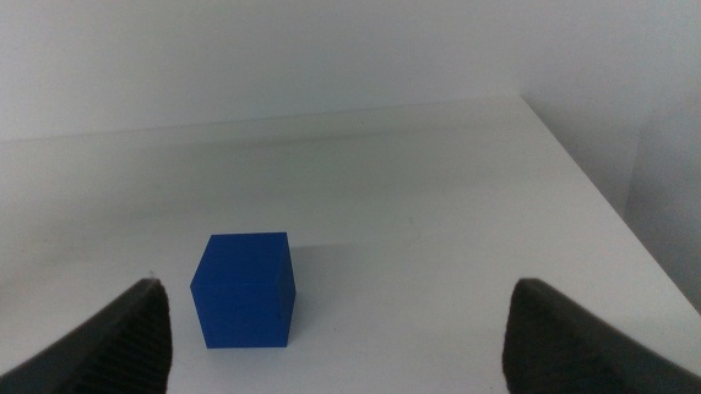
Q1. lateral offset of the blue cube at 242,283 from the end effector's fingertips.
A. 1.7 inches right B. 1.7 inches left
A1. B

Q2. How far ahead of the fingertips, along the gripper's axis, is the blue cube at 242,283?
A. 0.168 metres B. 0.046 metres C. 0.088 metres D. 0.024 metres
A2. A

